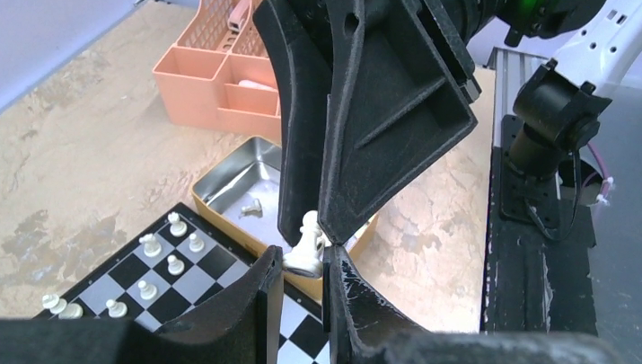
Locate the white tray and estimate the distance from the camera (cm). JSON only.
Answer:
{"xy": [213, 182], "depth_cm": 45.8}

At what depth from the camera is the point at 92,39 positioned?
0.721 meters

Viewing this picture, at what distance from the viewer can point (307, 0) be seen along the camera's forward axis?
18.2cm

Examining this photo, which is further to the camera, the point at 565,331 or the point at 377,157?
the point at 565,331

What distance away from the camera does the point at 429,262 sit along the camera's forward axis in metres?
0.435

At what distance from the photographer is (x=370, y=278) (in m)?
0.421

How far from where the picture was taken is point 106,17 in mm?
756

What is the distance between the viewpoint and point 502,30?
2.262 feet

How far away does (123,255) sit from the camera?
0.413 m

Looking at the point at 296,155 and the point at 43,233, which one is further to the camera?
the point at 43,233

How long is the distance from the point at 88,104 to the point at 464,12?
23.22 inches

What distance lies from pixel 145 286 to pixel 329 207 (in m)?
0.301

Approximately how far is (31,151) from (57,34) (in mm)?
261

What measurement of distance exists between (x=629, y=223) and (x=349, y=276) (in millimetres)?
517

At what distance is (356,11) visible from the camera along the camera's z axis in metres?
0.141

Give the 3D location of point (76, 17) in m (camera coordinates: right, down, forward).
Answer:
(-0.437, -0.294, 0.700)

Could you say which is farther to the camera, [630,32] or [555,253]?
[555,253]

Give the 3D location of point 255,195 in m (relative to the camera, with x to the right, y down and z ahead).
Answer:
(-0.082, 0.017, 0.485)
